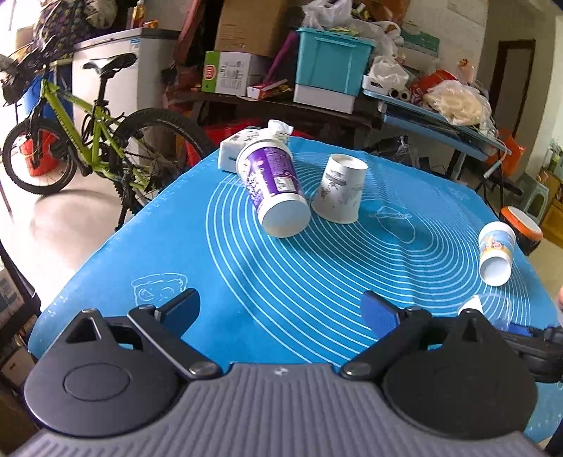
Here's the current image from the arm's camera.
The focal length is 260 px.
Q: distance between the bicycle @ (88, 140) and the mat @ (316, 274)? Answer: roughly 95.7 cm
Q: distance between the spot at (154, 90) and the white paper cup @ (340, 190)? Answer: roughly 126.6 cm
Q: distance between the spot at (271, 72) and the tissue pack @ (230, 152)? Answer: roughly 79.9 cm
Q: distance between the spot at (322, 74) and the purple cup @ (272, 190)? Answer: roughly 91.1 cm
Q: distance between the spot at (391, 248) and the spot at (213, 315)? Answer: roughly 22.4 cm
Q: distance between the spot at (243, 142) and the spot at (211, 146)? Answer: roughly 32.5 cm
